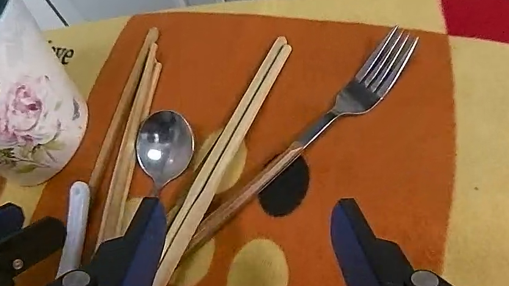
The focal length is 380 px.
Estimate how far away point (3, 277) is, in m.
0.127
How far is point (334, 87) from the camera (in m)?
0.220
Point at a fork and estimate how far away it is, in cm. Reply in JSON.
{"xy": [370, 85], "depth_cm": 21.0}
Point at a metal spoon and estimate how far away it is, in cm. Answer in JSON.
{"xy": [163, 143], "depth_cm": 21.0}
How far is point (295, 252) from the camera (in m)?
0.173
